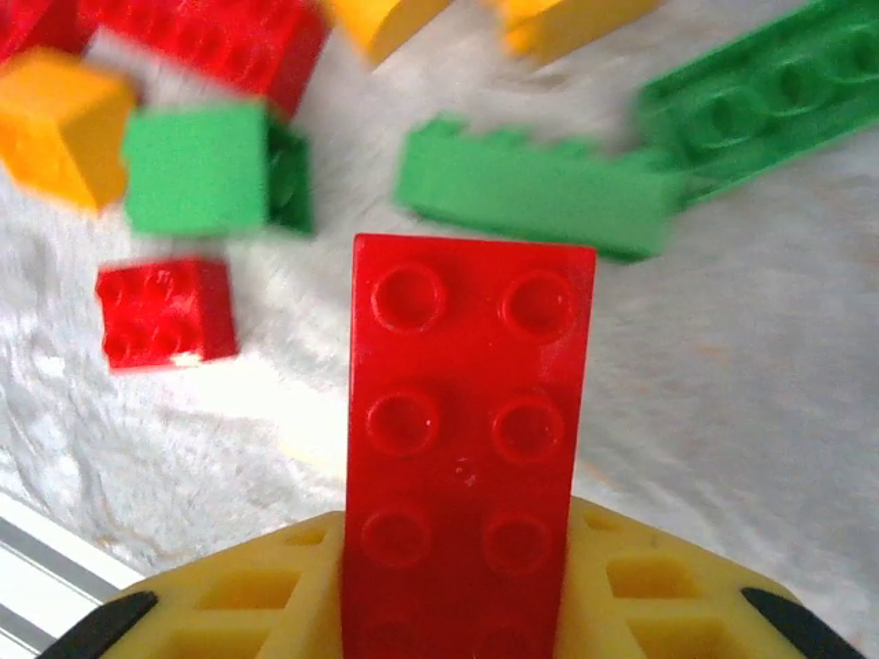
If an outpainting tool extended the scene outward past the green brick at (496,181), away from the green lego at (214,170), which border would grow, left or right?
right
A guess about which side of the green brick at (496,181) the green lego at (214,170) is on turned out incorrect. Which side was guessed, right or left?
right
